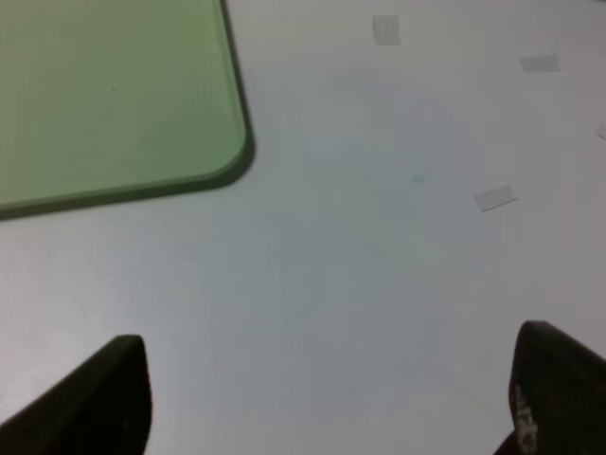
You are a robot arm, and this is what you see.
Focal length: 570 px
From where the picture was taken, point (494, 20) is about 0.407 m away.
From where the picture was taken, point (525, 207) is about 0.344 m away.
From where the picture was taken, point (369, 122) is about 0.359 m away.
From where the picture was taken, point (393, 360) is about 0.296 m away.
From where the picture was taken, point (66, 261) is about 0.304 m away.
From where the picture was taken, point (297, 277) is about 0.311 m away.
